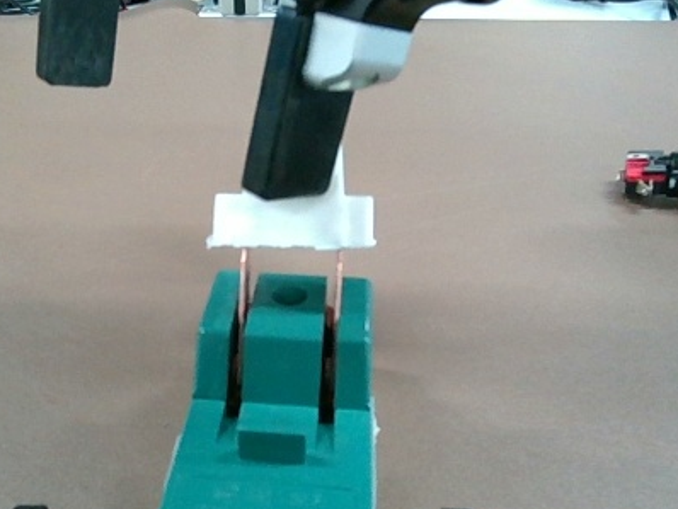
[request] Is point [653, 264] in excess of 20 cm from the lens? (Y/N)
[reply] Y.
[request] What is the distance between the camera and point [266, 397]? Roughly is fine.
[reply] Roughly 15 cm.
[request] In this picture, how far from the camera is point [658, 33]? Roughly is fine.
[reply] That's 62 cm.
